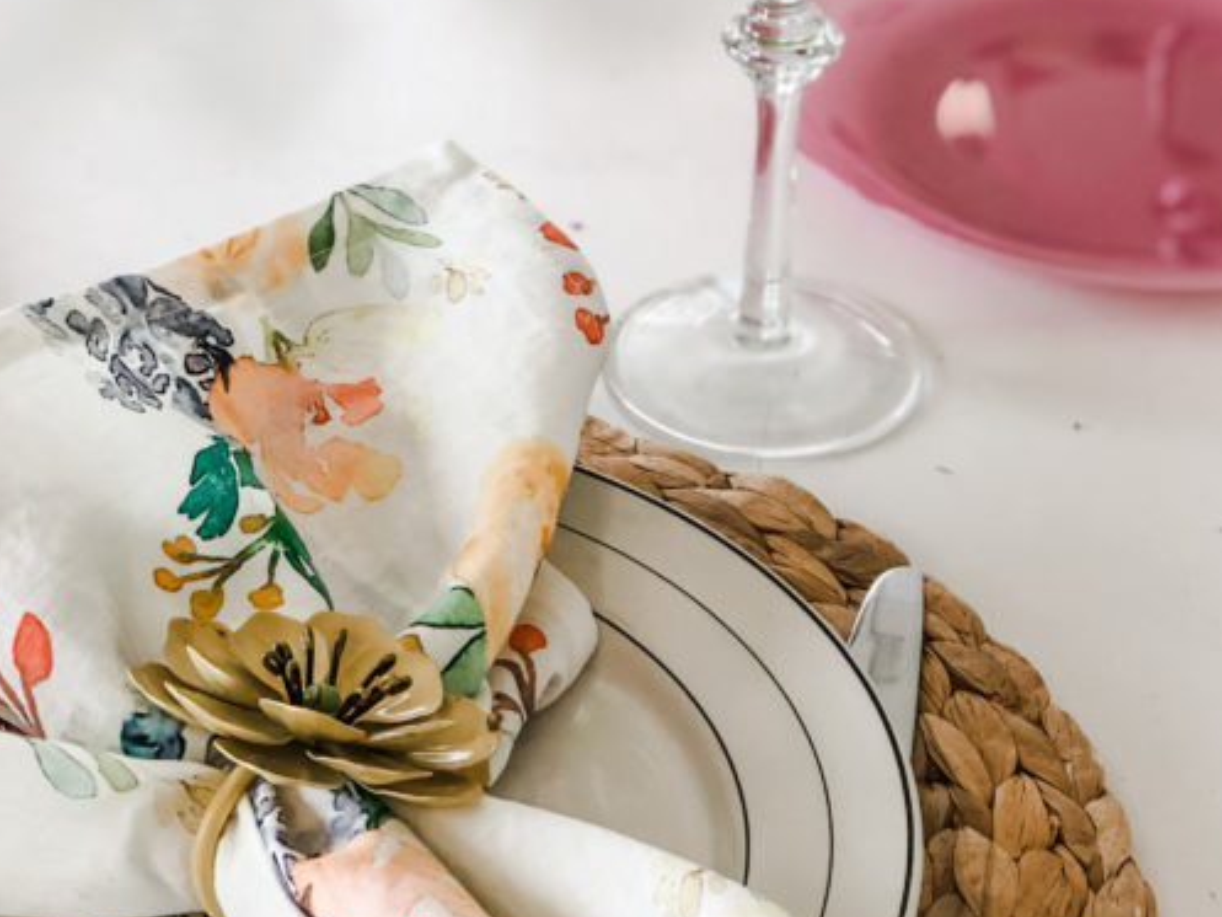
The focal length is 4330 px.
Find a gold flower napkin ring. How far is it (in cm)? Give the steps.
Pixel: (315, 716)
Edges: (138, 692), (490, 736)
Apparent size = √((490 − 138)² + (736 − 692)²) = 355 px
Actual size ≈ 6.8 cm
Distance = focal length × actual size ÷ apparent size = 4330 × 6.8 ÷ 355 = 82.9 cm
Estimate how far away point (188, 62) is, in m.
1.194
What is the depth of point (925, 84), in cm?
115.1
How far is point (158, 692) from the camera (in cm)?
84.0
